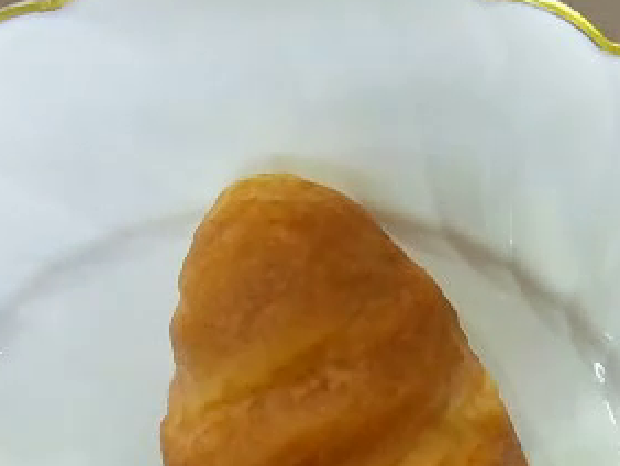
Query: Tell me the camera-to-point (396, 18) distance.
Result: about 10.4 cm
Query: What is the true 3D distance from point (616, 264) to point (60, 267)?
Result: about 8.7 cm
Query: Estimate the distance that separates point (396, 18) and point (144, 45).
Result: about 3.4 cm
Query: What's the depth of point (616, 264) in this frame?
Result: about 11.8 cm
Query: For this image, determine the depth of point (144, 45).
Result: about 10.6 cm
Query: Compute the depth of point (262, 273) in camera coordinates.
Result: about 10.4 cm
